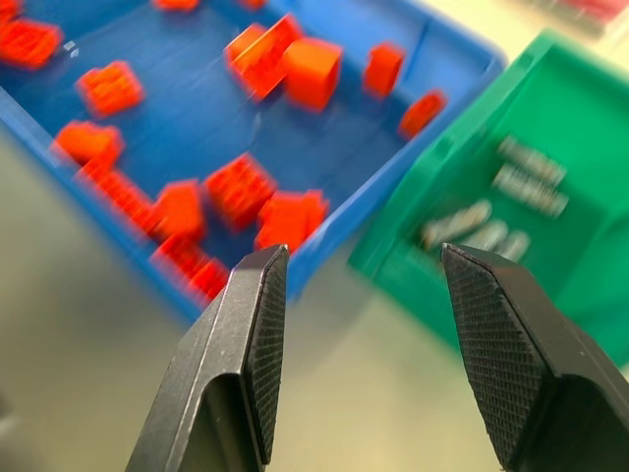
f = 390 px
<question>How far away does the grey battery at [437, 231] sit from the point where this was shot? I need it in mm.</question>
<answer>approximately 241 mm</answer>
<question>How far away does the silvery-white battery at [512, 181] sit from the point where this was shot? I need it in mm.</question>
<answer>approximately 269 mm</answer>
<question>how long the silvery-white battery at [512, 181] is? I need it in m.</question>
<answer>approximately 0.050 m</answer>
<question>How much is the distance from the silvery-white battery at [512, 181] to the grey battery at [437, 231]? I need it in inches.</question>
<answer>approximately 3.0 in</answer>
